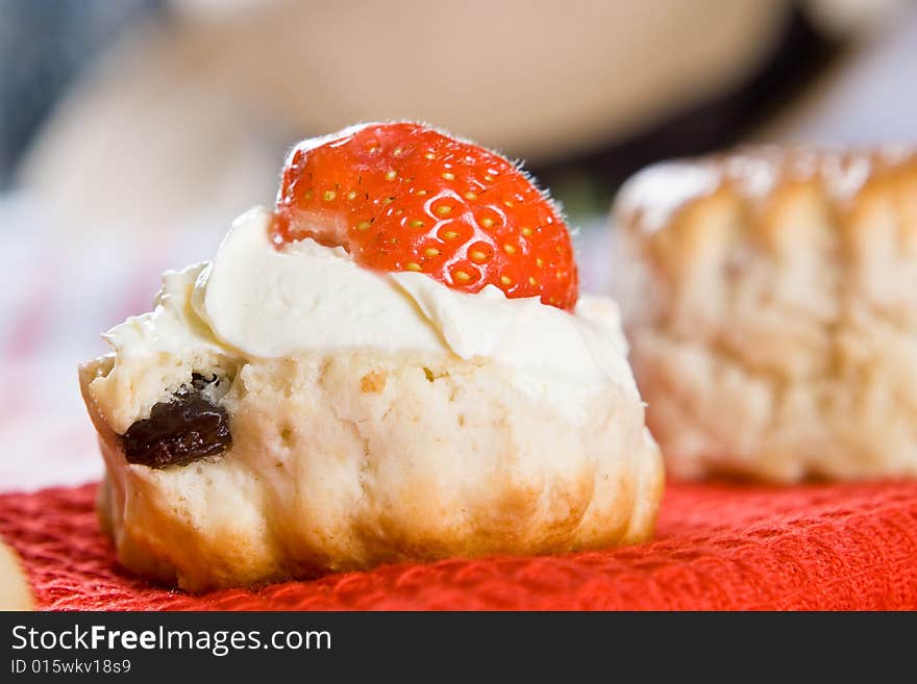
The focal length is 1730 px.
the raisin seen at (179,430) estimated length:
11 mm
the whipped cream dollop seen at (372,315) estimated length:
51 mm
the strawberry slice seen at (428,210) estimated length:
31 mm
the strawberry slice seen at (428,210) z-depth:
174 mm
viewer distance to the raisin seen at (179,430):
171 mm
